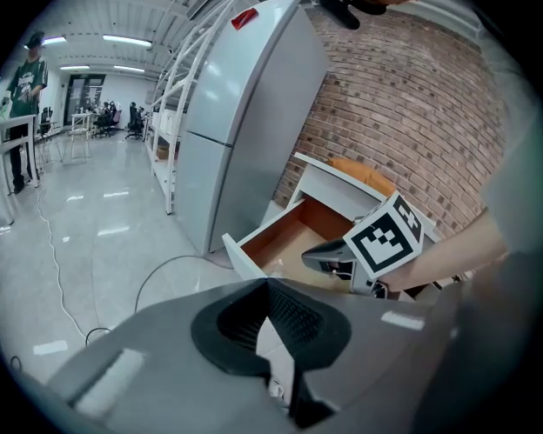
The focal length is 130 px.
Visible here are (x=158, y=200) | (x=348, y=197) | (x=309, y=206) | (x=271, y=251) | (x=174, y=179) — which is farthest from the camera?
(x=158, y=200)

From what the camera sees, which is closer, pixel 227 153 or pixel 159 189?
pixel 227 153

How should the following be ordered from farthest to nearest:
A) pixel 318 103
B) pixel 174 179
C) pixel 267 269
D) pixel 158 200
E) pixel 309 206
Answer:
pixel 158 200, pixel 174 179, pixel 318 103, pixel 309 206, pixel 267 269

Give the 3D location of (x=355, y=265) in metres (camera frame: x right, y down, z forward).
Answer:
(0.112, 0.065, 0.154)

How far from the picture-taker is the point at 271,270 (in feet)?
1.124

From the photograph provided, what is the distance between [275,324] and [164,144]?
245.9 cm

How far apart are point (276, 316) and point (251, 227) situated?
3.148 ft

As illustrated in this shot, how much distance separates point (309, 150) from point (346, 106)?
39.7 centimetres

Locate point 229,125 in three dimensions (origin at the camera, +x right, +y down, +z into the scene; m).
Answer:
(-0.154, -0.338, 0.412)

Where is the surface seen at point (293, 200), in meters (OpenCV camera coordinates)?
(0.067, -0.050, 0.393)

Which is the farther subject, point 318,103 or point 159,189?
point 159,189

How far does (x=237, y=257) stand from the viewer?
0.740 ft

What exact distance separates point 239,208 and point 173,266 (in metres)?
0.540

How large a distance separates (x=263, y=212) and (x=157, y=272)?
840mm

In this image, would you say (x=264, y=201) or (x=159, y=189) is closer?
(x=264, y=201)

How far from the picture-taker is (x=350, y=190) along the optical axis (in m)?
0.297

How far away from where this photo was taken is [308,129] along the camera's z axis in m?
0.810

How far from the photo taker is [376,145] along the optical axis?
60.2 cm

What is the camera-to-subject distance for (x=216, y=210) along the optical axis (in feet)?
2.063

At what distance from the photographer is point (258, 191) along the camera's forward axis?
2.689 ft

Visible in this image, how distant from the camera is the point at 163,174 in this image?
3.544 ft

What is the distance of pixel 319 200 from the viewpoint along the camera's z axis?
0.348 m

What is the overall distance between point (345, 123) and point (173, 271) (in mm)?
1390
